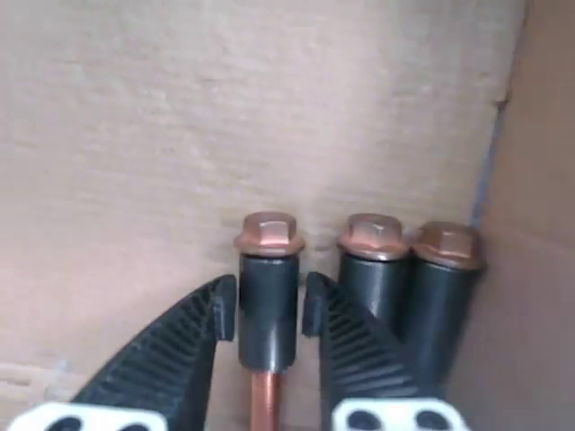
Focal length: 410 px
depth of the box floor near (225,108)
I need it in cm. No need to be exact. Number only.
14
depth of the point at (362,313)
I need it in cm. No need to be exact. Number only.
11
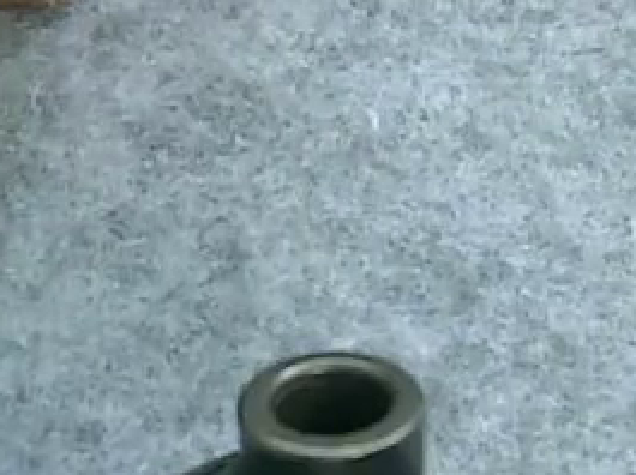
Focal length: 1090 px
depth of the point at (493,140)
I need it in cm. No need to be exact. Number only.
18
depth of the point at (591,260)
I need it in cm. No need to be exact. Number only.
17
